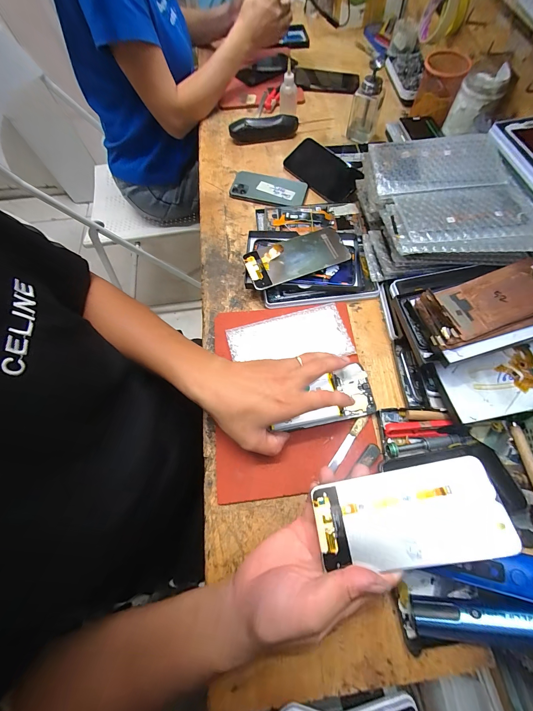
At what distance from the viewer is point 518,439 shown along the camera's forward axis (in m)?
0.323

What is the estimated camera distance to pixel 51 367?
249 millimetres

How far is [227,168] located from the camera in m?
0.533

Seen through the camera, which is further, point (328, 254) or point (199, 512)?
point (328, 254)

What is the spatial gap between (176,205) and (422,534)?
882 mm

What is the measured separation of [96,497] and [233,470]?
14.0 cm

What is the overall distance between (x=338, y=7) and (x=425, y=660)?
1.219 meters

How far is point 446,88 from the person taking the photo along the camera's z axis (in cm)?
49.2

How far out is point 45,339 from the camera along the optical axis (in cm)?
23.7

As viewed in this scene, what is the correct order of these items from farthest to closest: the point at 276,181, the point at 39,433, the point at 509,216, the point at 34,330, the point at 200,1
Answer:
the point at 200,1 → the point at 276,181 → the point at 509,216 → the point at 39,433 → the point at 34,330

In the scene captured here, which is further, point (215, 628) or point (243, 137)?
point (243, 137)

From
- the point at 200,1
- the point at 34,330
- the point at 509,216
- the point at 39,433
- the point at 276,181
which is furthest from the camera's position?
the point at 200,1

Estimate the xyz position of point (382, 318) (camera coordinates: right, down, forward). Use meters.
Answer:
(0.180, -0.058, 0.414)

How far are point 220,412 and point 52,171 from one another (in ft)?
5.077

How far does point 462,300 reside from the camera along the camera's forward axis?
0.323 meters

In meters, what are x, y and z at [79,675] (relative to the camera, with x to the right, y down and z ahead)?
(-0.162, 0.280, 0.272)

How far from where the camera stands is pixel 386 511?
254 mm

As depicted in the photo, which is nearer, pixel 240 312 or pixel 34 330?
pixel 34 330

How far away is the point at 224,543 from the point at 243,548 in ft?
0.071

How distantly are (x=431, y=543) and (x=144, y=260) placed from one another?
137.9 centimetres

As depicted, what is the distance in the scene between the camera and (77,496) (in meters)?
0.284

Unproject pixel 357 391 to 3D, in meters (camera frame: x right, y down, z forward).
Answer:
(0.124, 0.047, 0.368)

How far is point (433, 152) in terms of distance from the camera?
346 mm
